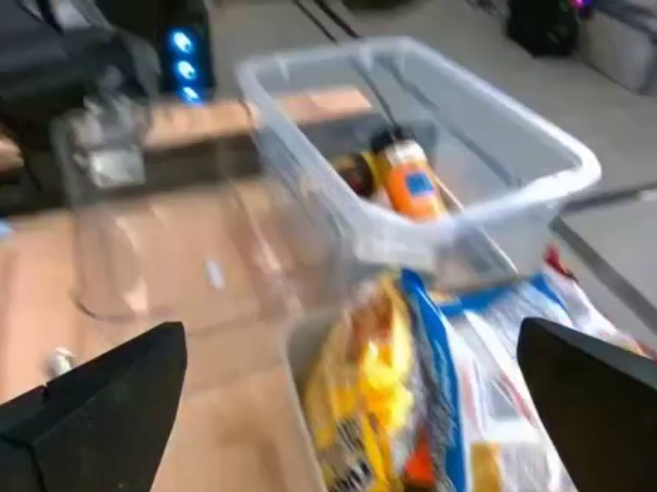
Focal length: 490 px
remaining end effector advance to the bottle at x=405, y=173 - 36.5 centimetres
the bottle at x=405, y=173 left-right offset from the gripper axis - 7.1 centimetres to the right
